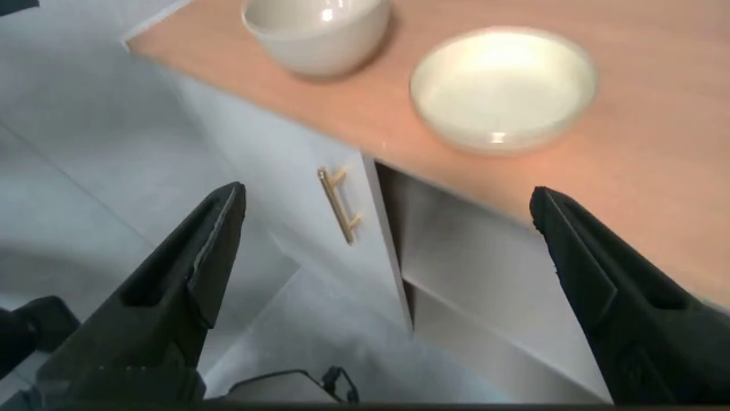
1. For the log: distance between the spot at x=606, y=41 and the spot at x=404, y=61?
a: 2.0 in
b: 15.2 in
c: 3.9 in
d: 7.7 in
d
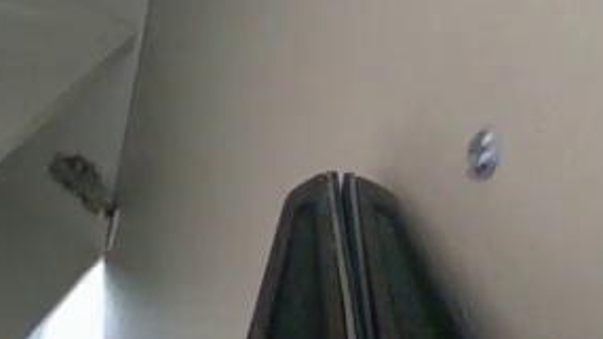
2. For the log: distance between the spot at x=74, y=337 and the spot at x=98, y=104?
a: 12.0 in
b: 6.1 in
a
